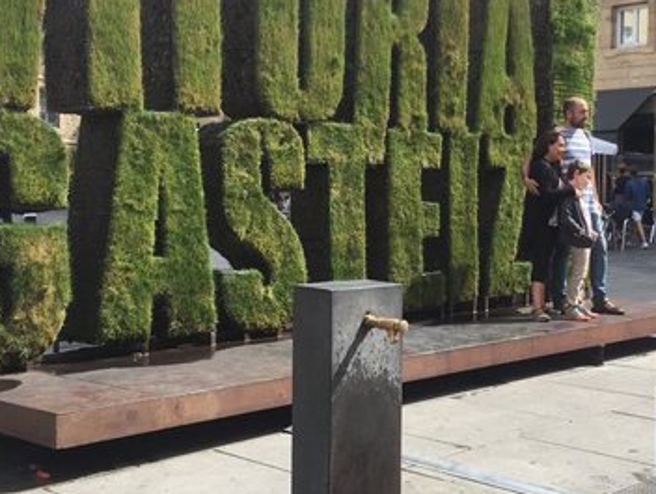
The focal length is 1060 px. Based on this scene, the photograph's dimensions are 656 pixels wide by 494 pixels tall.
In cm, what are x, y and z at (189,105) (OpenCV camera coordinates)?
(-89, -92, 695)

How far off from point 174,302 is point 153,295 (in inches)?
6.3

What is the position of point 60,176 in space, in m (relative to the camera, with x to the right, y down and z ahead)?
(-1.56, -0.42, 6.35)

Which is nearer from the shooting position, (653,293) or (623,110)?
(653,293)

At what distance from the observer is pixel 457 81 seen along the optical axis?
8.73 m

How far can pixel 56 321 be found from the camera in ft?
20.7

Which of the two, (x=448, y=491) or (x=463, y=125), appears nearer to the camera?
(x=448, y=491)

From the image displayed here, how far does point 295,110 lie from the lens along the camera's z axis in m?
7.51

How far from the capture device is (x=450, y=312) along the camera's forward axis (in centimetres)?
891

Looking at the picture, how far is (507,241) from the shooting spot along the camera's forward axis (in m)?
9.20

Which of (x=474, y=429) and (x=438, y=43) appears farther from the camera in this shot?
(x=438, y=43)

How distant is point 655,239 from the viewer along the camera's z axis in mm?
21815

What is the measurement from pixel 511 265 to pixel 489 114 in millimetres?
1349

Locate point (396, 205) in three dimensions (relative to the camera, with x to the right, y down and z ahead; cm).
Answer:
(53, -32, 820)

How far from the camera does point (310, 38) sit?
7596mm

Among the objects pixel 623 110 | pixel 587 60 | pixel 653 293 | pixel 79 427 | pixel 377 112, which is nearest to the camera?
pixel 79 427

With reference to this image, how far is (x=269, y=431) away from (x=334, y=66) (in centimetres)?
284

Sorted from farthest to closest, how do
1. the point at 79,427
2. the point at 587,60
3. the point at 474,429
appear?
the point at 587,60 → the point at 474,429 → the point at 79,427

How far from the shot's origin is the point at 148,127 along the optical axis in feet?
22.0

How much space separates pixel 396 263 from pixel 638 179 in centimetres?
1407

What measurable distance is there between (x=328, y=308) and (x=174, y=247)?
401 cm

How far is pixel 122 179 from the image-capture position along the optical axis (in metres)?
6.54

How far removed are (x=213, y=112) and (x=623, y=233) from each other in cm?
1499
